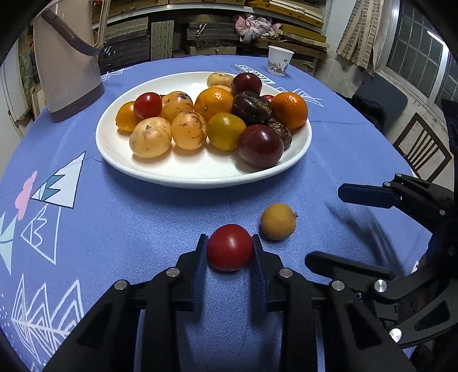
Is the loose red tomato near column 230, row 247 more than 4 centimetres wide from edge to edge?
No
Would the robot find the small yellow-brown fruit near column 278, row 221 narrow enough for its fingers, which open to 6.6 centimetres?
Yes
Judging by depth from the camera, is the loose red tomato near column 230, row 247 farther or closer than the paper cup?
Closer
